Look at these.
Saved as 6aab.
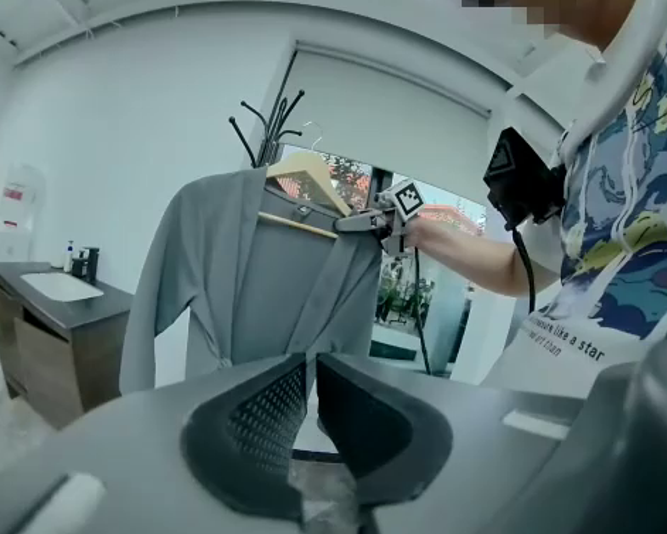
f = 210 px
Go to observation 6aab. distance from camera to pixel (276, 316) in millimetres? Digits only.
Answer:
424
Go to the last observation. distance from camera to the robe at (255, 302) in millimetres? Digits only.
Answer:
405
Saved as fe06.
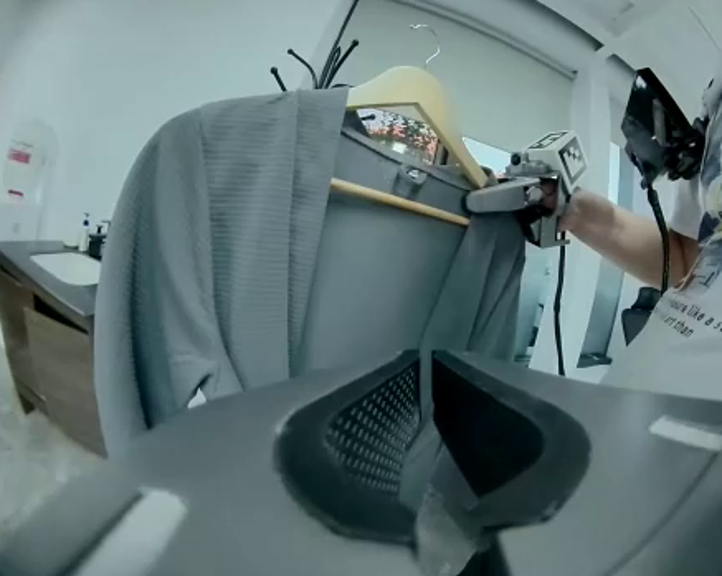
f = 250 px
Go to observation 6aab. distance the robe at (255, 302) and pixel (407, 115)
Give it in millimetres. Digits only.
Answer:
1465
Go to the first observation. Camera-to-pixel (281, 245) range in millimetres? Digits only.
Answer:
412
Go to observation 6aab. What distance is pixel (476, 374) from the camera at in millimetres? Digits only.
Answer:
1172
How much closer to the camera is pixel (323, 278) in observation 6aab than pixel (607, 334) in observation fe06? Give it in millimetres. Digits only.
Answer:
1030
